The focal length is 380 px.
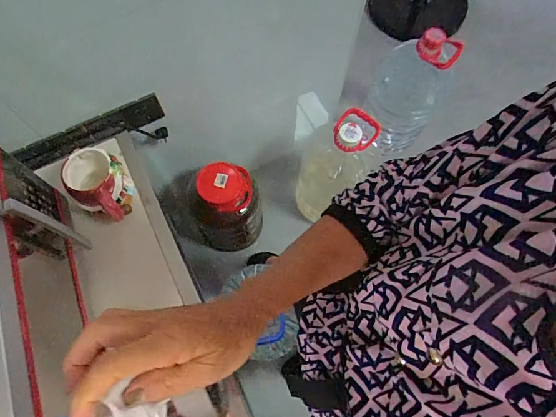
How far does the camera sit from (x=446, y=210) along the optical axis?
28.0cm

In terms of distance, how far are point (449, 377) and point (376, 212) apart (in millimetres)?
148

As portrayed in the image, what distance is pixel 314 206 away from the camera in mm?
1244

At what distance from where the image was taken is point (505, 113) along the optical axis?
269mm

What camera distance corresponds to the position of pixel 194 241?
1257 mm

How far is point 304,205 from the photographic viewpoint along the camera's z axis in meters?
1.24

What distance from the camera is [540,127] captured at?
0.23 meters

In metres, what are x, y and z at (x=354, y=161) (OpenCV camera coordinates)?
(0.227, -0.140, 1.151)

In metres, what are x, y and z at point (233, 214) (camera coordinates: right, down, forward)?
(-0.128, 0.017, 1.077)

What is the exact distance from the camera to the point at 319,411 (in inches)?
17.18

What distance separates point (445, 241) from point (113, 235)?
26.14 inches

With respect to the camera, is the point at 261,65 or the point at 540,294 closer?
the point at 540,294

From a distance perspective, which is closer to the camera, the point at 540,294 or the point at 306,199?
the point at 540,294

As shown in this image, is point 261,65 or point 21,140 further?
point 261,65

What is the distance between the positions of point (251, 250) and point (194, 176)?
32.4cm

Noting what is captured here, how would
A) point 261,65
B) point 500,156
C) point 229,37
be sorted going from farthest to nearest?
point 261,65
point 229,37
point 500,156

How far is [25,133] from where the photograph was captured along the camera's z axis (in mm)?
755

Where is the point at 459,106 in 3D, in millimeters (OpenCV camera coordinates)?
(655, -370, 1406)

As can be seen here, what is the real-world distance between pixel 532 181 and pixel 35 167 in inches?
35.81

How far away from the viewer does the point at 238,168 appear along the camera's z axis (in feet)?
3.46

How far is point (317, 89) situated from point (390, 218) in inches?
43.98

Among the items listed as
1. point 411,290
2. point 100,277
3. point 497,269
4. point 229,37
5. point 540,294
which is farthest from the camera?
point 229,37

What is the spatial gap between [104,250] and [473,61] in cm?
143.9
